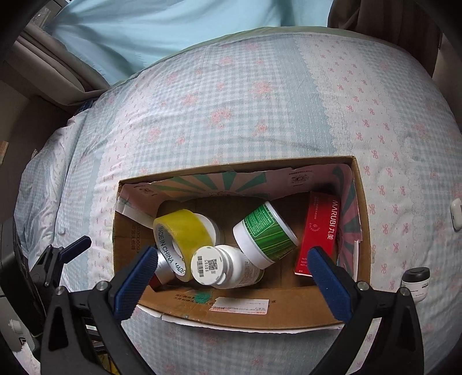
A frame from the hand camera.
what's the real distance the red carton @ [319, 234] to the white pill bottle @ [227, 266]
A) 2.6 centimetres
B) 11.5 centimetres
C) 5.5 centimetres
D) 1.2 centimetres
B)
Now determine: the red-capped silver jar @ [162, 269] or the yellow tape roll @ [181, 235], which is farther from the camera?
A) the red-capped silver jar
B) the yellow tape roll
A)
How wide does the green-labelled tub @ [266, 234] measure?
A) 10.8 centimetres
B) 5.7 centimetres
B)
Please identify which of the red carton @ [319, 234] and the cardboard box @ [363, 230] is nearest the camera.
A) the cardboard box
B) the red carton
A)
